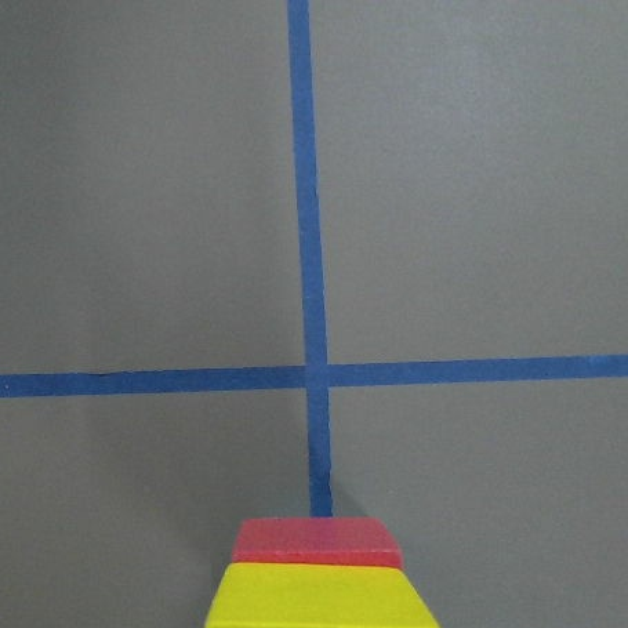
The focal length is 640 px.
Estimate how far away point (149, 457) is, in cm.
28.3
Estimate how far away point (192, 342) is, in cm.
28.7
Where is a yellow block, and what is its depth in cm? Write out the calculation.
Pixel: (275, 613)
Endpoints: (209, 612), (429, 612)
Apparent size = 429 - 209 = 220 px
Physical size ≈ 5.9 cm
Depth = focal length · physical size / apparent size = 640 · 5.9 / 220 = 17.2 cm
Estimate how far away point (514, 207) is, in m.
0.29
